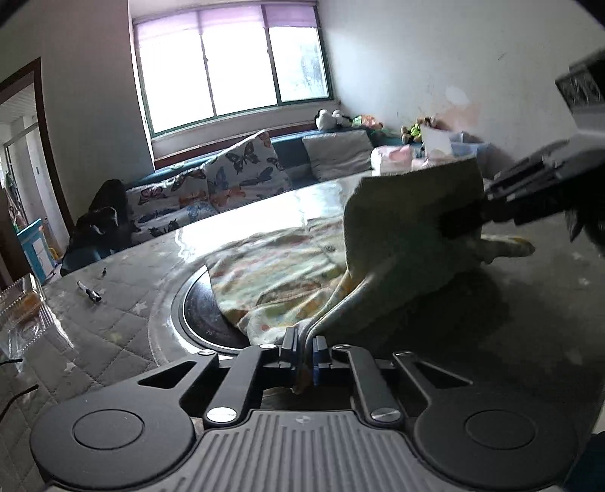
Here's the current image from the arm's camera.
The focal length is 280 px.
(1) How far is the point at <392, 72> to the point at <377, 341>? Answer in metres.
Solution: Around 2.61 m.
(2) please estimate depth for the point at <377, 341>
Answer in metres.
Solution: Estimated at 0.21 m.
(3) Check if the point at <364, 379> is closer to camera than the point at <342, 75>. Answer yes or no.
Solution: Yes.
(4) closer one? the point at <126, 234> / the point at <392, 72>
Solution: Looks like the point at <126, 234>.
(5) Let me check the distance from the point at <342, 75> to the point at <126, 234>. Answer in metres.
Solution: ~2.66 m
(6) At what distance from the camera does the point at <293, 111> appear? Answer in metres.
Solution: It's about 2.66 m away.
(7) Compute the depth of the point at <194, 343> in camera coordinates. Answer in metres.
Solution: 0.26 m.
